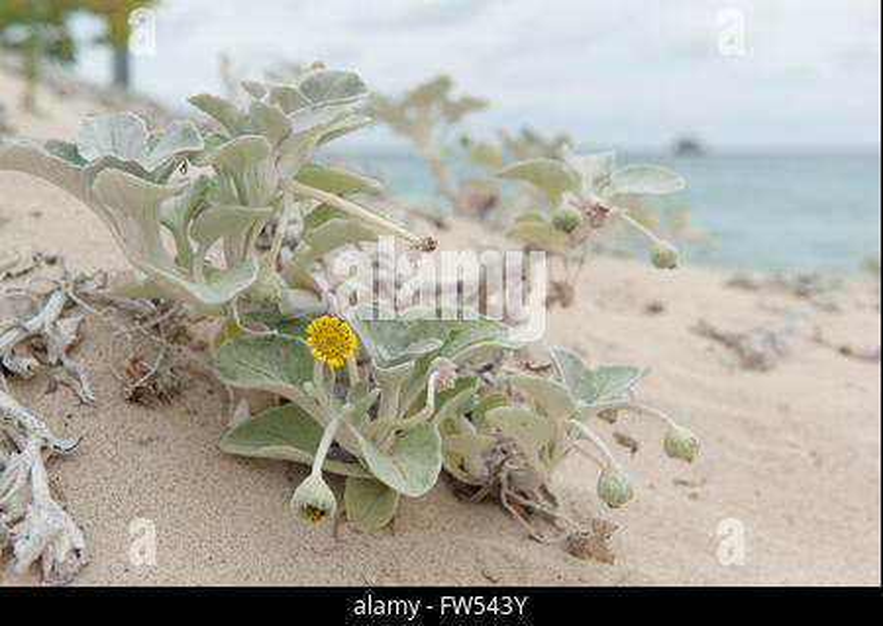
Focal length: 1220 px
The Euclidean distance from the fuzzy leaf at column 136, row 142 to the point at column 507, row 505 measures 23 centimeters.
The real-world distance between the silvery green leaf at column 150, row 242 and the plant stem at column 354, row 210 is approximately 8 centimeters.
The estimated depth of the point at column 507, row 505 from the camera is 56 centimeters.
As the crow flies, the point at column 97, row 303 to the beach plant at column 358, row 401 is 16 centimeters.
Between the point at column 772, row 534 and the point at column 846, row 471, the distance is 10 centimeters.
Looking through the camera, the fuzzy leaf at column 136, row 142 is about 49 centimeters away.
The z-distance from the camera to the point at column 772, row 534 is 66 centimeters.
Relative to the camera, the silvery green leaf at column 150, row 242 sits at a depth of 49 centimeters.
